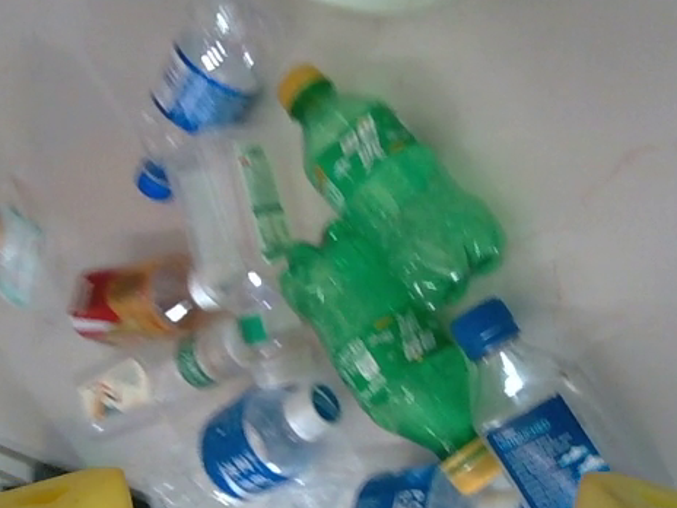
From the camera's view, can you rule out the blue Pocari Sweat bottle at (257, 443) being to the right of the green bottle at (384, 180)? yes
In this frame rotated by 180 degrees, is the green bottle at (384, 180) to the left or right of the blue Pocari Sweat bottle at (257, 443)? left
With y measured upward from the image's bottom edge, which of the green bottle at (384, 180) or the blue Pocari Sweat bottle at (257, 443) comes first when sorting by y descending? the green bottle
